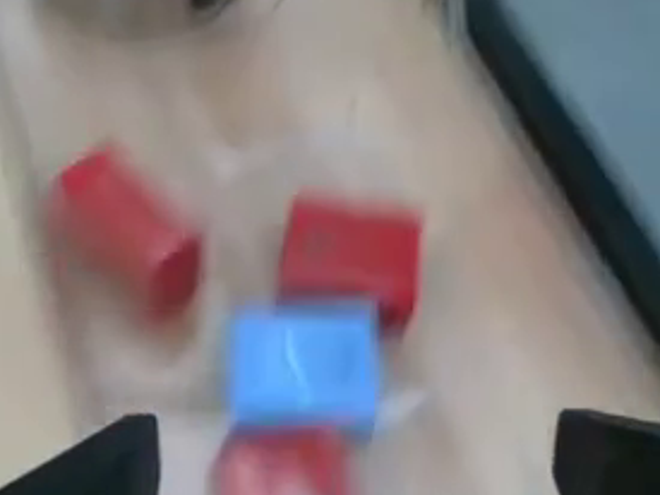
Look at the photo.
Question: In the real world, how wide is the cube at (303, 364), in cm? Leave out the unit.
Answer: 5.7

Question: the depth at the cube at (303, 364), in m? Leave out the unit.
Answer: 0.287

